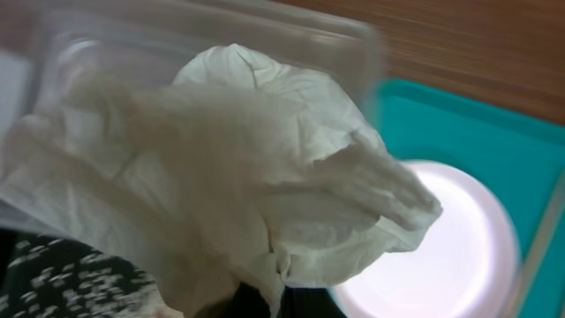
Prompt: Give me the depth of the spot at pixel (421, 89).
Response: about 300mm

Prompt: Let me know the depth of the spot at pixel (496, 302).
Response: about 294mm

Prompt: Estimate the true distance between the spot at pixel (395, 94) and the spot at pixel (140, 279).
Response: about 329mm

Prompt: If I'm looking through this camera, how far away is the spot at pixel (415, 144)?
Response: about 307mm

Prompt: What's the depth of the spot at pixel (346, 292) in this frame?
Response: about 292mm

